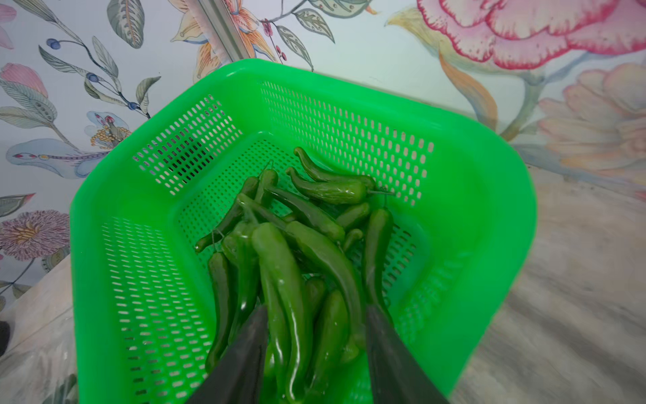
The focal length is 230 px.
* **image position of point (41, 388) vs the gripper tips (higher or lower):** Lower.
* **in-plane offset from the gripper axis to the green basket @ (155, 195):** Left: 218 mm, then down: 52 mm.
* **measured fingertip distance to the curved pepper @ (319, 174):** 158 mm.
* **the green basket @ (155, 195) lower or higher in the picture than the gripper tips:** Higher.
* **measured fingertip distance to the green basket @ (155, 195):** 306 mm.
